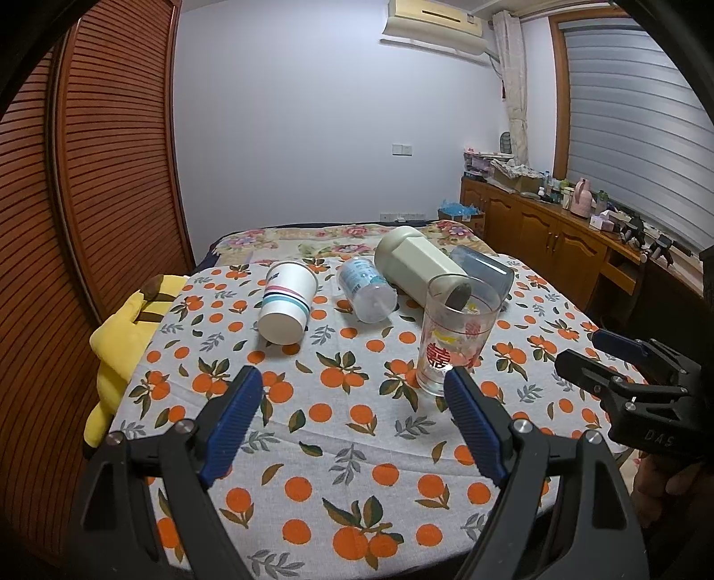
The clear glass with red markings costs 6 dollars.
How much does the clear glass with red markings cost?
It costs 6 dollars.
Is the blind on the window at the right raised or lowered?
The blind is lowered over the window.
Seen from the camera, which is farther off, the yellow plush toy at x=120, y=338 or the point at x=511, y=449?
the yellow plush toy at x=120, y=338
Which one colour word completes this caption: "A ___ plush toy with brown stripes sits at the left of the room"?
Yellow
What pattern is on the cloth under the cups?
It has a print of orange fruit and leaves on a pale background.
